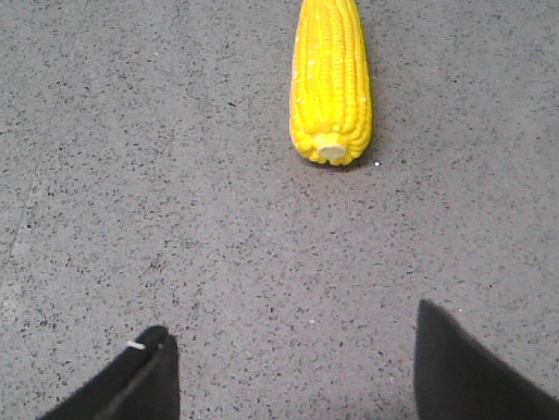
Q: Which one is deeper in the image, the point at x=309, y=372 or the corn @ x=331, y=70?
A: The corn @ x=331, y=70 is the farther one.
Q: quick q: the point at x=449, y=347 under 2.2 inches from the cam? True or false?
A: false
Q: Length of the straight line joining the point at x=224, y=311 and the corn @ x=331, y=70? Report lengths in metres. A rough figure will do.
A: 0.16 metres or so.
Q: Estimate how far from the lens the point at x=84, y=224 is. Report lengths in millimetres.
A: About 324 millimetres.
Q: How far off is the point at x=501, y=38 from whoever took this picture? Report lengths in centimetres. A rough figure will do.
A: It's 42 centimetres away.
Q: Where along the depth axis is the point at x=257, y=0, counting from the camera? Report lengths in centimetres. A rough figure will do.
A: Estimated at 45 centimetres.
